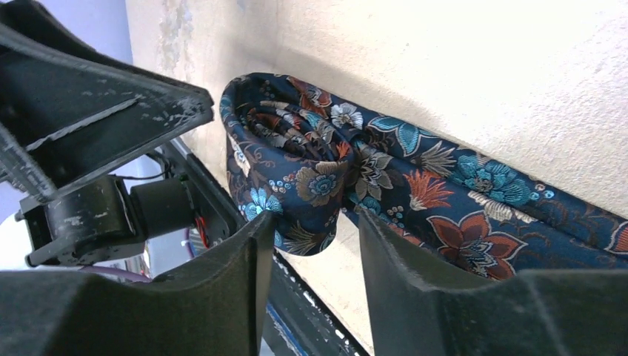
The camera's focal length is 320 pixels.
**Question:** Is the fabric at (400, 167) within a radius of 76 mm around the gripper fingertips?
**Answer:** yep

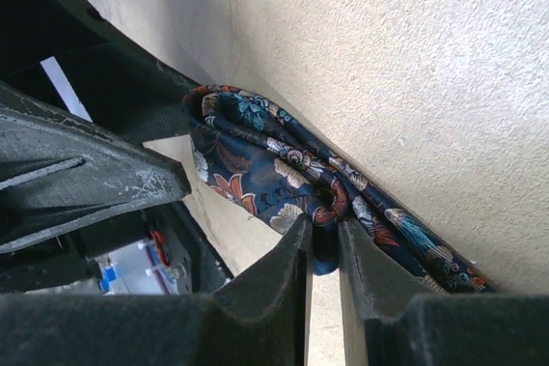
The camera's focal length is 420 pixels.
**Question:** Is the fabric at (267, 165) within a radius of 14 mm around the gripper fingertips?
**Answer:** nope

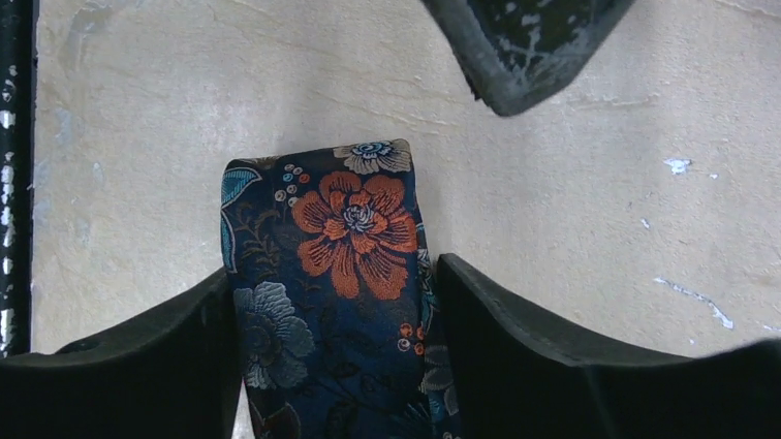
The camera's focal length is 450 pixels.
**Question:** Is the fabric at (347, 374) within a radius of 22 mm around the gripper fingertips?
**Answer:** nope

